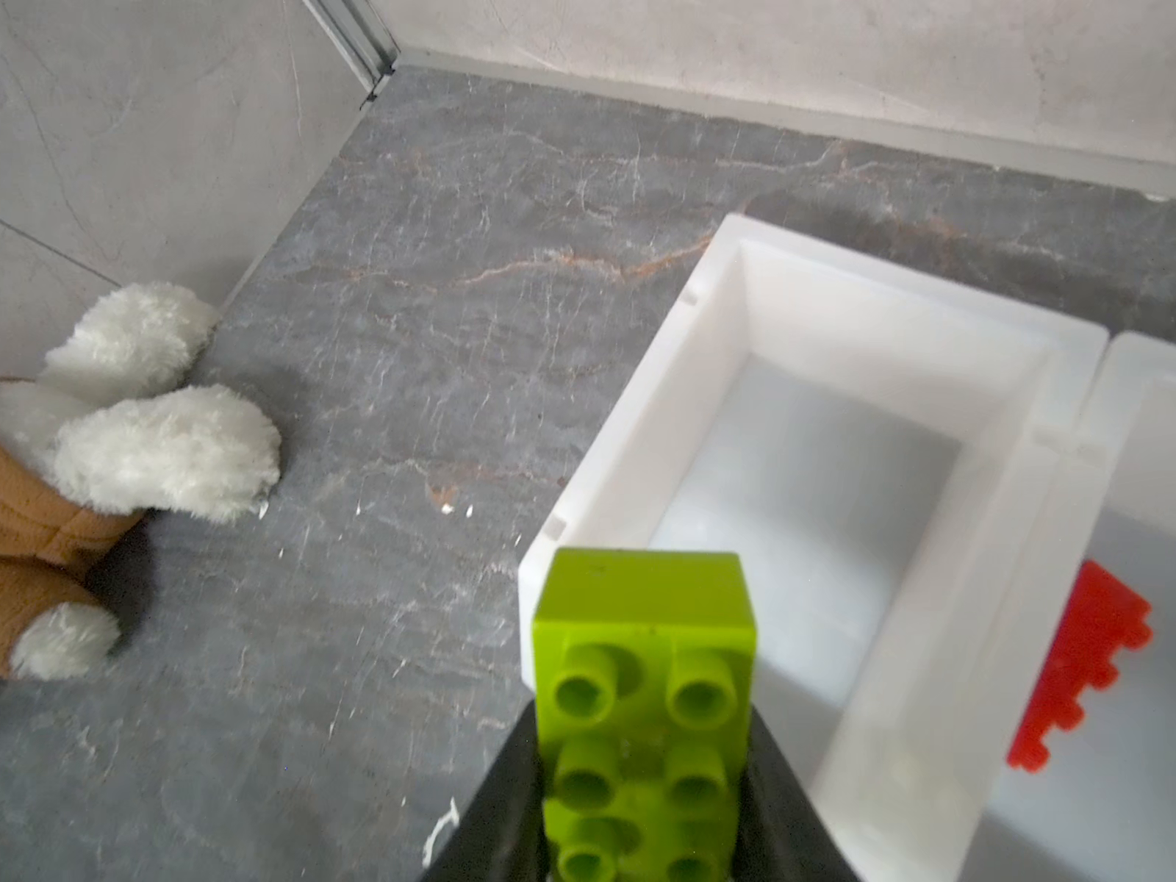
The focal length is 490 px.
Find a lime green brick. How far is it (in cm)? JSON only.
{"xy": [644, 619], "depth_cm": 6.8}
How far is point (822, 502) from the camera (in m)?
0.212
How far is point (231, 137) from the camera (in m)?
0.410
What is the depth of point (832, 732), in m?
0.185
